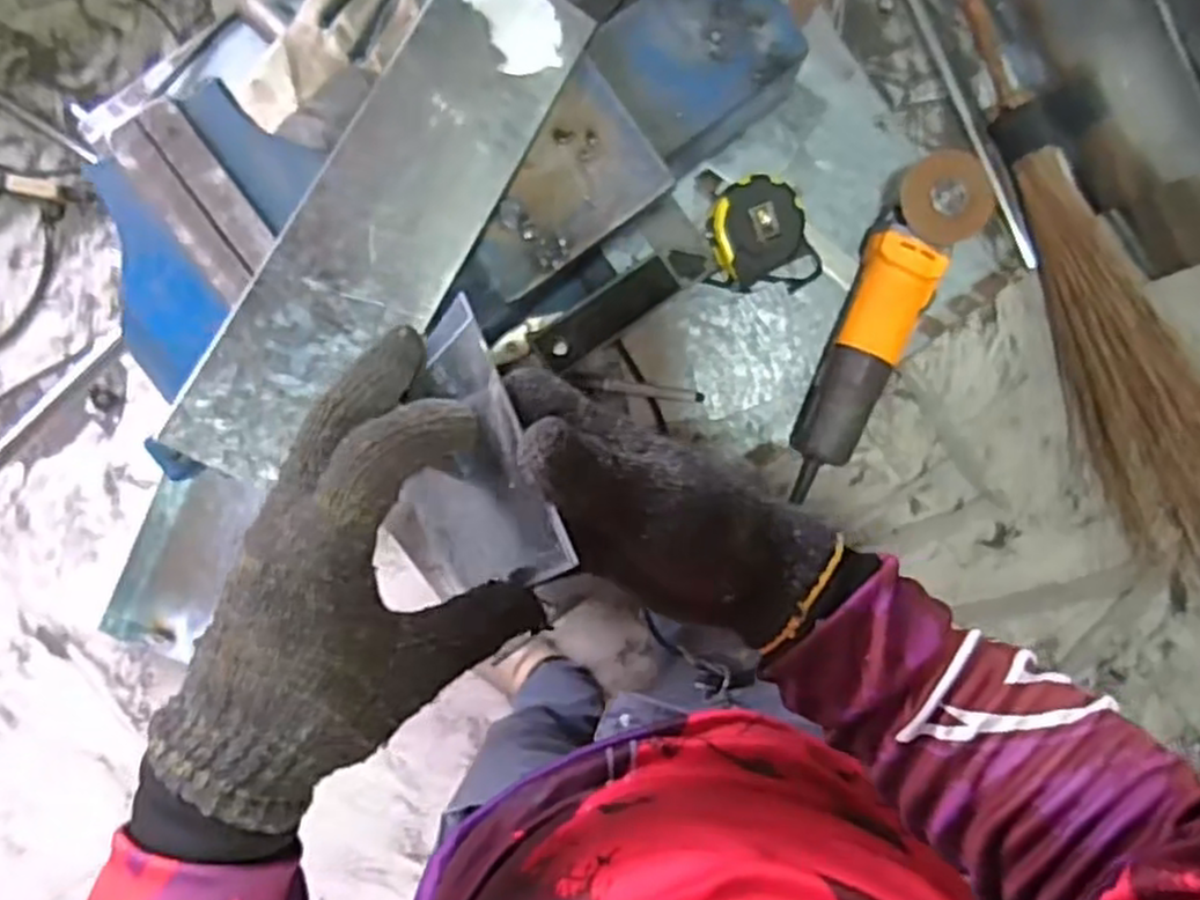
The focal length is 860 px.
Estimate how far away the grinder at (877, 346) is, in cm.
76.7
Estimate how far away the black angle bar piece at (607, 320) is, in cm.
77.6
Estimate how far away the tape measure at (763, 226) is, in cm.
76.7
